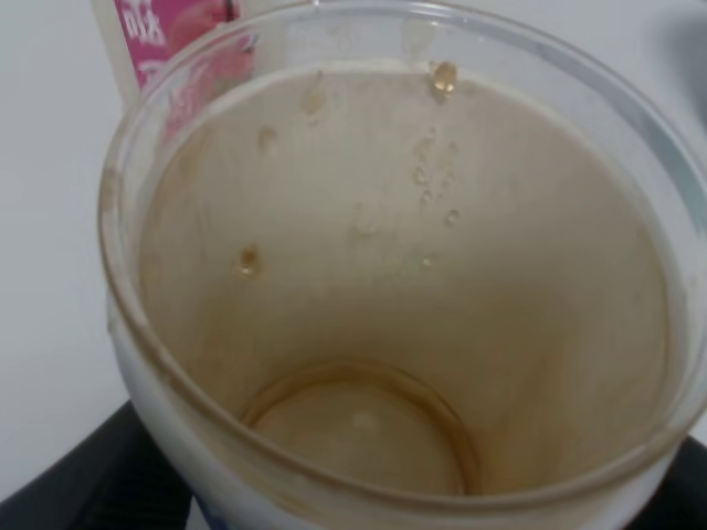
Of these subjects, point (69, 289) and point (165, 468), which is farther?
point (69, 289)

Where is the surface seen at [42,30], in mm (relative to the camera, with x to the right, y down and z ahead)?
(-155, -116, 336)

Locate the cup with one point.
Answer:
(398, 287)

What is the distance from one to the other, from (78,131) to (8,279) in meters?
0.083

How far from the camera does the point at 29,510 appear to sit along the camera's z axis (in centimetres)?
7.6

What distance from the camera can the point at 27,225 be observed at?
0.820 feet

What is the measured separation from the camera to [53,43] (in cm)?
32.9

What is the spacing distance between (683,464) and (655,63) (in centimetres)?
31.8

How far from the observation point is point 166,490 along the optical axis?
10.9cm

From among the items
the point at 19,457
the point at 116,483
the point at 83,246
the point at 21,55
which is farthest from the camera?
the point at 21,55

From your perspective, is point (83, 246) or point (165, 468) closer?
point (165, 468)

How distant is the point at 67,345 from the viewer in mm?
216

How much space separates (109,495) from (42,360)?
5.61 inches

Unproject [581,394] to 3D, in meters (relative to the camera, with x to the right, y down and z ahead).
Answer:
(0.039, 0.022, 0.117)

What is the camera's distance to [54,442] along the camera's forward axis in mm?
193

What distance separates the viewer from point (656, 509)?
0.092m

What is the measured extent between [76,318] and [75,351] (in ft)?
0.045

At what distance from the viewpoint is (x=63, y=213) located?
256 mm
